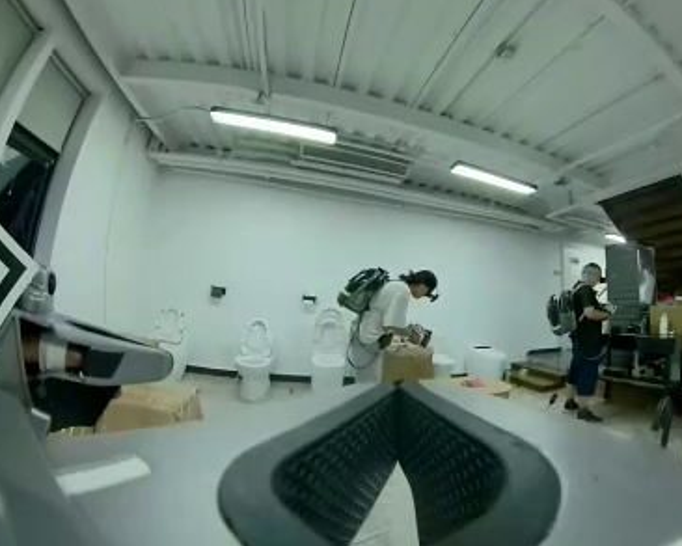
Could you work out the distance between the surface at <213, 334> and the surface at <600, 68> (feet)? Answer: About 15.0 ft.
What's the camera depth reading for the surface at <140, 273> (feet)? Answer: About 10.7 ft.
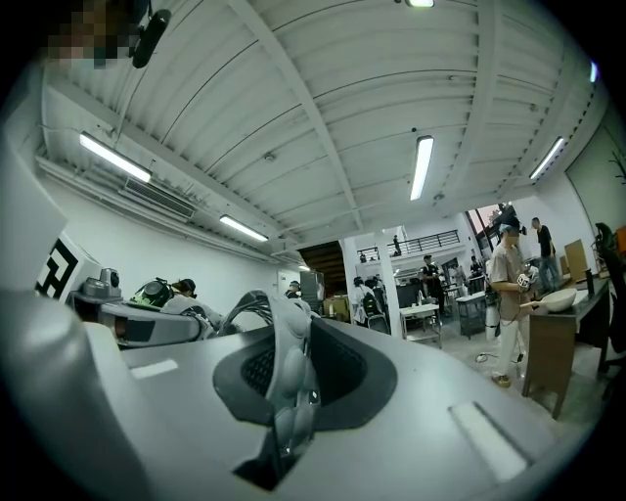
Could you work out the distance between the surface at <433, 214> and the surface at <251, 152> (feet)? Answer: About 12.4 ft.
What's the camera depth reading for the surface at <311, 166> (feet)? Answer: About 6.1 ft.
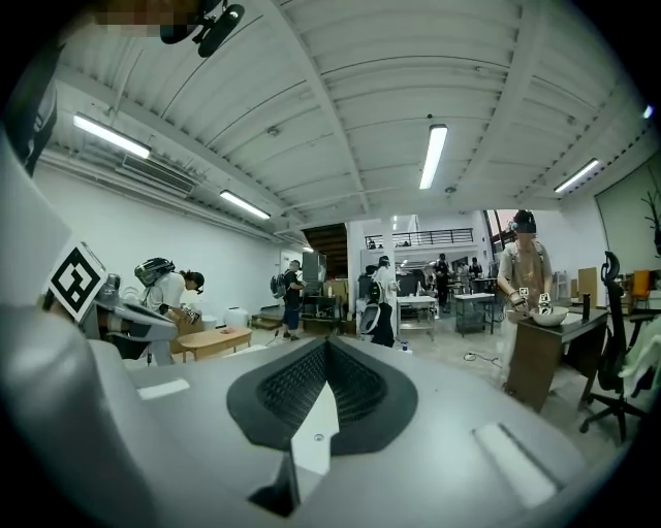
Could you work out the distance between the surface at <438, 356> and the surface at <353, 335> (feet)? Answer: About 5.4 ft.
What's the camera depth reading for the surface at <220, 279> (feet)? Answer: About 10.5 ft.
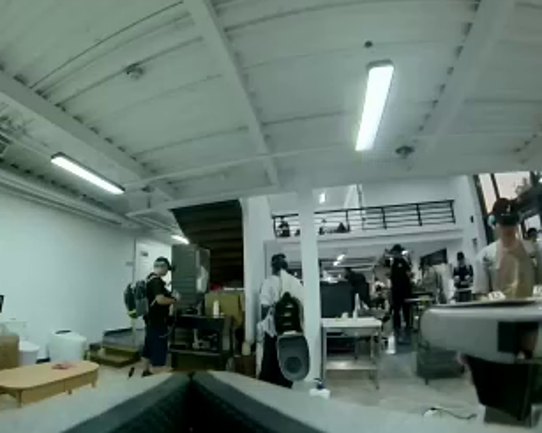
Could you work out the distance between the surface at <419, 117> and the surface at <323, 124> (feet)? Answer: About 3.4 ft.
What's the camera depth reading for the surface at <64, 331> (feet)? Answer: About 9.8 ft.
